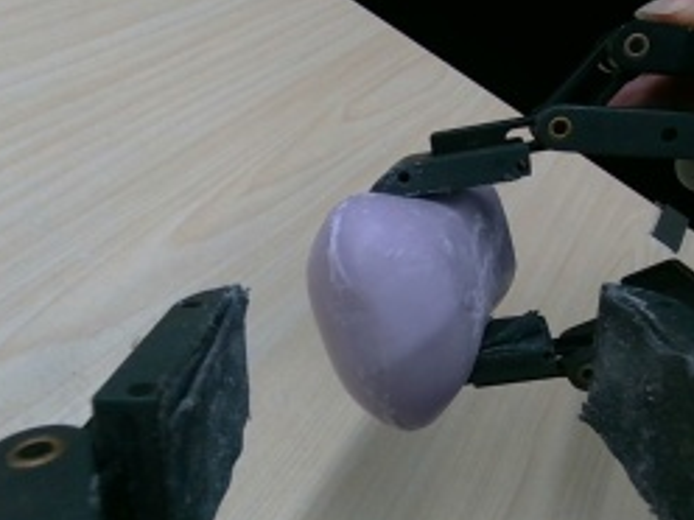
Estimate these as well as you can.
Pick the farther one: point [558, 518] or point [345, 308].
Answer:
Point [558, 518]
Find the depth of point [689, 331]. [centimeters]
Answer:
8 cm
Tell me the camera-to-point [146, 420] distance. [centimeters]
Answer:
7 cm
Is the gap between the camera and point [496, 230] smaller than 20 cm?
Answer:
Yes
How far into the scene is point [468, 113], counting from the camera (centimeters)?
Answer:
42 cm
